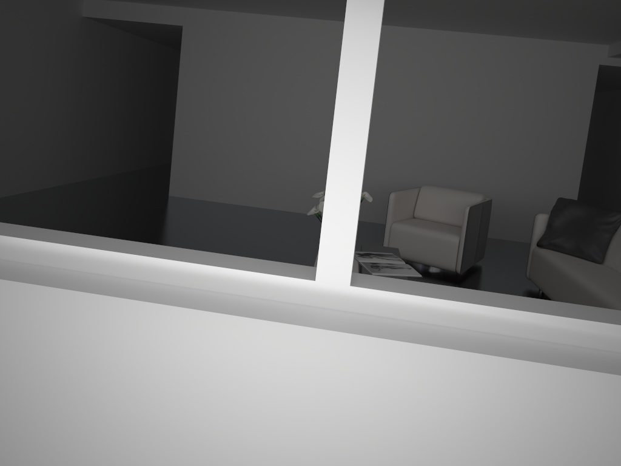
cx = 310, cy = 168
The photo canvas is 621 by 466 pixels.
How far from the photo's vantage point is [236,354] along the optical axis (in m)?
1.60

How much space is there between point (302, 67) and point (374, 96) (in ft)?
3.26

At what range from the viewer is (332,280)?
48.1 inches

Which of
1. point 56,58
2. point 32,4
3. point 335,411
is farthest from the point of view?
point 56,58

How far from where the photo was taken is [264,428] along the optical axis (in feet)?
5.29

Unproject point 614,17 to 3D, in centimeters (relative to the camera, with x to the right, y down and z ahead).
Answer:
(283, -141, 498)

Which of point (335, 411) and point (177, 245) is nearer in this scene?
point (335, 411)

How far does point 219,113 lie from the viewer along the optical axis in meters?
7.04

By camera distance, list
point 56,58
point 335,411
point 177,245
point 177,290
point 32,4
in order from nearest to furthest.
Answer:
1. point 177,290
2. point 335,411
3. point 177,245
4. point 32,4
5. point 56,58

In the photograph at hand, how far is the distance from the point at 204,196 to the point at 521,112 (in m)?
4.20

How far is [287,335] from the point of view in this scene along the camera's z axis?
158cm

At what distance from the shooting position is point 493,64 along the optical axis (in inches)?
258

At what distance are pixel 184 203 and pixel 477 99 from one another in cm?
390

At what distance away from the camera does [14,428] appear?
172 centimetres

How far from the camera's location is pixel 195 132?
280 inches

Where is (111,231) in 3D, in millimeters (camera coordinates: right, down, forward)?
(-1887, 592, 5057)

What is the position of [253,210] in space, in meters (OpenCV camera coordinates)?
(-0.74, 0.53, 6.86)

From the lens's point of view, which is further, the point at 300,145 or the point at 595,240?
the point at 300,145

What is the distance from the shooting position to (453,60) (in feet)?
21.7

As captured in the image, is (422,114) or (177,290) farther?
(422,114)

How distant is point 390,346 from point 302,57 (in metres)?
5.65

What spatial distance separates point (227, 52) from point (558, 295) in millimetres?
4834

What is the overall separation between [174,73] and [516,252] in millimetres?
7290
